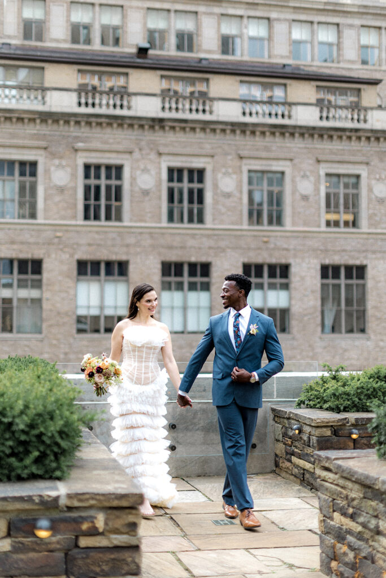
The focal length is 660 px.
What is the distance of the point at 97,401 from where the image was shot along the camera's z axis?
8.51 metres

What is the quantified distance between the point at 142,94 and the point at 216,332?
23513 mm

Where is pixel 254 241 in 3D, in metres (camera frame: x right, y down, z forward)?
(2.67, -2.06, 28.75)

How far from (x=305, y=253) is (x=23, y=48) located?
16057 mm

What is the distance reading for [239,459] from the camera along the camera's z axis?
6113 mm

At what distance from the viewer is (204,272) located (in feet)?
94.1

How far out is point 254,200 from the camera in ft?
96.4

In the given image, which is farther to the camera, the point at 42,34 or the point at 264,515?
the point at 42,34

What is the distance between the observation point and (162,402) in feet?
22.2

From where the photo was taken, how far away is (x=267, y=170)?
96.4ft

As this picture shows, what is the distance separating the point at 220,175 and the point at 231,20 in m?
9.62

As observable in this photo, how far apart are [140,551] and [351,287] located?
27.4m

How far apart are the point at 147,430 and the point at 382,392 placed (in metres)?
3.02

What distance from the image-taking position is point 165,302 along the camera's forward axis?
2858cm

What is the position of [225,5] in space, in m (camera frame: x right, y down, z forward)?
(1.64, -14.23, 32.97)

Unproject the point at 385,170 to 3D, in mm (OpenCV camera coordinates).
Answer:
(8826, -5464, 30219)

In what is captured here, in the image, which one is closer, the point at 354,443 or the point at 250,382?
the point at 250,382

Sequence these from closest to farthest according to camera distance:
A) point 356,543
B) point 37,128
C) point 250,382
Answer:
1. point 356,543
2. point 250,382
3. point 37,128

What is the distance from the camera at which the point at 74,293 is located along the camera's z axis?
1074 inches

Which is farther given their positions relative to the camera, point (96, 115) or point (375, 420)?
point (96, 115)

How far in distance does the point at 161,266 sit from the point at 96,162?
17.2 feet

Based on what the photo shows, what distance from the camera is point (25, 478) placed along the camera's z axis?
12.3 feet

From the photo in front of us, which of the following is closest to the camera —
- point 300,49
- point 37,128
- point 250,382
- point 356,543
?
point 356,543
